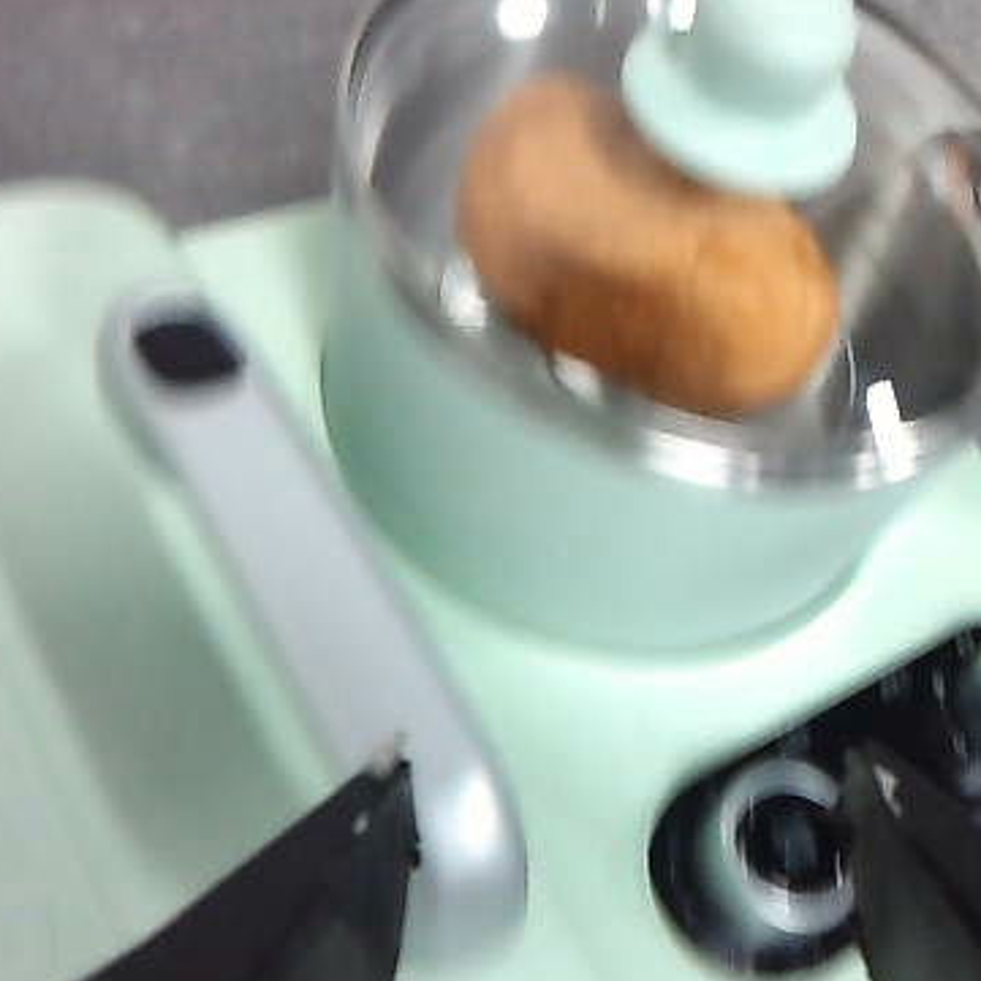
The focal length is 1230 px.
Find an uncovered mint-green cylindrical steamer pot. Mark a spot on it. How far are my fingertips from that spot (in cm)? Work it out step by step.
Where the fingertips would meet: at (641, 789), depth ~ 12.3 cm
Uncovered mint-green cylindrical steamer pot: at (607, 517), depth ~ 24.1 cm
Ahead = object depth - fingertip depth = 24.1 - 12.3 = 11.8 cm
Right of the fingertips ~ -0.6 cm
Down from the fingertips ~ -2.5 cm
Straight-line distance = sqrt(ahead**2 + right**2 + down**2) = sqrt(11.8**2 + (-0.6)**2 + (-2.5)**2) = 12.1 cm
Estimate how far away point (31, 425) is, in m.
0.256
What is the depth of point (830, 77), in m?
0.233
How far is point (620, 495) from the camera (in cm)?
23.4
